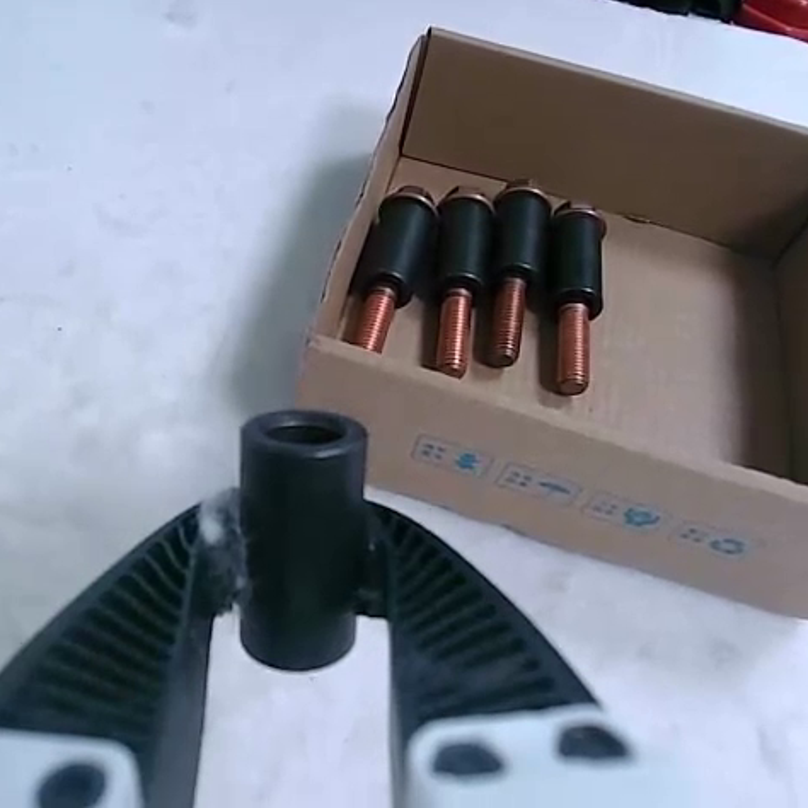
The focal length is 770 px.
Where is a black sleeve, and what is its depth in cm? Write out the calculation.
Position in the image: (300, 536)
Opposite edges: (301, 670), (305, 411)
Span in the image = sqrt((305 - 301)**2 + (670 - 411)**2) = 259 px
Actual span ~ 4.2 cm
Distance = focal length * actual span / span in the image = 770 * 4.2 / 259 = 12.5 cm
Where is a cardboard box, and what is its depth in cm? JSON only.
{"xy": [732, 527], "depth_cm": 17.4}
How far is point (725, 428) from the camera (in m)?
0.22
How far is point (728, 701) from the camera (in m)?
0.18
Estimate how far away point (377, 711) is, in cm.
17.8
